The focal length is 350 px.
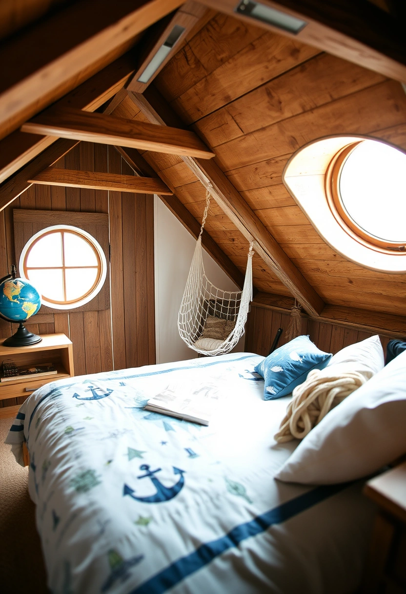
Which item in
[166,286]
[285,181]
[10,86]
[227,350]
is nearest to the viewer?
[10,86]

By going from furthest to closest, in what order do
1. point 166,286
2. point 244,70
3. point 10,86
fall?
1. point 166,286
2. point 244,70
3. point 10,86

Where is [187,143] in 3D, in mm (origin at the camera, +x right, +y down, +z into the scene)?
(-89, -888, 2047)

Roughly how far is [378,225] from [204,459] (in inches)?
68.6

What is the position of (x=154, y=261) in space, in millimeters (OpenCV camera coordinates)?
(-466, -340, 3395)

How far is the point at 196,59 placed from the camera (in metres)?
1.66

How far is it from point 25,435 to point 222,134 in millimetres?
1891

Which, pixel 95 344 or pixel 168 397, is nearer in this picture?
pixel 168 397

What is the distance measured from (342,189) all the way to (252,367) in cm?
120

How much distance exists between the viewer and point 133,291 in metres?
3.33

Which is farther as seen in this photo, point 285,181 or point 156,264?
point 156,264

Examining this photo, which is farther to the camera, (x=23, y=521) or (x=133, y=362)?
(x=133, y=362)

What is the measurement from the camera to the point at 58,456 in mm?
1273

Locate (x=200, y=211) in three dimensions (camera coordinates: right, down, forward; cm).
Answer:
(-2, -76, 314)

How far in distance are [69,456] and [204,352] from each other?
1.70 m

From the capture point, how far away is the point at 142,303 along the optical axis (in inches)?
134

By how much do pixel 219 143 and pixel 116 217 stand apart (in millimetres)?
1408

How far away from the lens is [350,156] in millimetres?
1949

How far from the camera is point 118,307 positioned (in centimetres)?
327

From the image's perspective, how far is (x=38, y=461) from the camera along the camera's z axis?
1.37 metres

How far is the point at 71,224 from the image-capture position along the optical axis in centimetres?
296

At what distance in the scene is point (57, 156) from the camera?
98.2 inches

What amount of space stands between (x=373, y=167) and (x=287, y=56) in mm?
999
